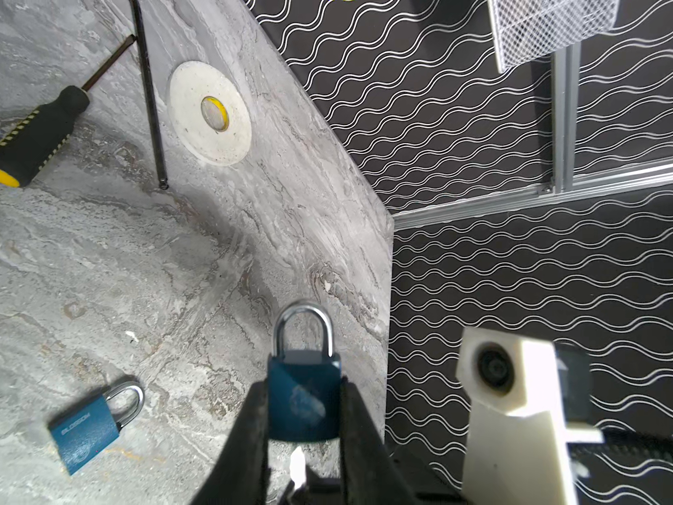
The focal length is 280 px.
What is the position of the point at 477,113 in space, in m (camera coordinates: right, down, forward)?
(0.282, -0.265, 0.594)

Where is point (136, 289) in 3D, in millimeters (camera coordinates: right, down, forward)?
(-189, 33, 248)

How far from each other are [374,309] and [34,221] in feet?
1.98

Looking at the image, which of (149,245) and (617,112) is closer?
(149,245)

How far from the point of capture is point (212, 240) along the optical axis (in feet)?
1.06

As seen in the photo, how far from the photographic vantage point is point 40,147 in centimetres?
17.7

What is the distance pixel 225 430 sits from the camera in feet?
1.04

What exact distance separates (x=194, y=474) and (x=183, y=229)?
9.24 inches

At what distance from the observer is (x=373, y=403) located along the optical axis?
630 mm

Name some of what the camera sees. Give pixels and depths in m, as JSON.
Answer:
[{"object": "held padlock", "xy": [303, 410], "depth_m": 0.081}, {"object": "screwdriver", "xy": [35, 136], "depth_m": 0.175}]

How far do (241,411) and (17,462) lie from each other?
0.774 ft

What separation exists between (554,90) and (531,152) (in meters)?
0.18

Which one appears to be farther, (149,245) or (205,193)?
(205,193)

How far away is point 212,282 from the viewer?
0.32 m

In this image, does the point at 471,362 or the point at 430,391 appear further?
the point at 430,391

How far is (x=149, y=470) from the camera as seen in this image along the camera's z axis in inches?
9.74

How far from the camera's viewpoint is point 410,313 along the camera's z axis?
31.41 inches

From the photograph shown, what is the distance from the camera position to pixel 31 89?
19.1 centimetres
